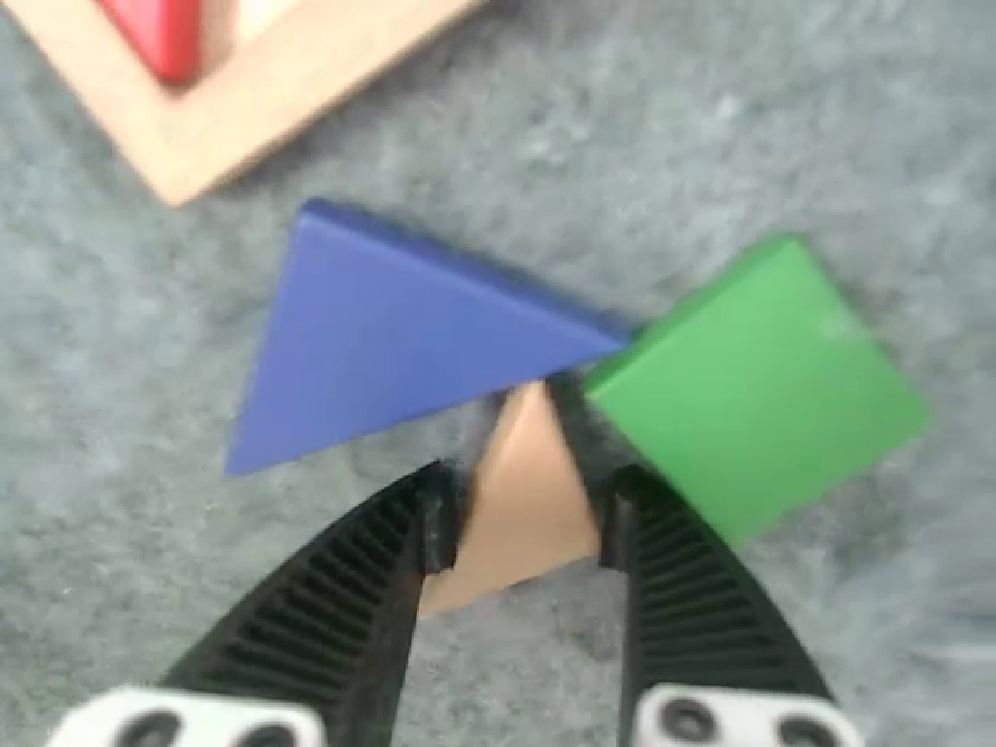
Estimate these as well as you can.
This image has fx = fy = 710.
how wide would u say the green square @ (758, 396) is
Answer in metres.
Around 0.037 m

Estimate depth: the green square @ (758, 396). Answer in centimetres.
Around 10.9 cm

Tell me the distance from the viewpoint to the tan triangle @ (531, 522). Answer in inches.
Around 4.9 in

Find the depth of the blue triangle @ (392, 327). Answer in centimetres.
Around 10.3 cm

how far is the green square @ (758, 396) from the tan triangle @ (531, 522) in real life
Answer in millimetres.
Around 44 mm

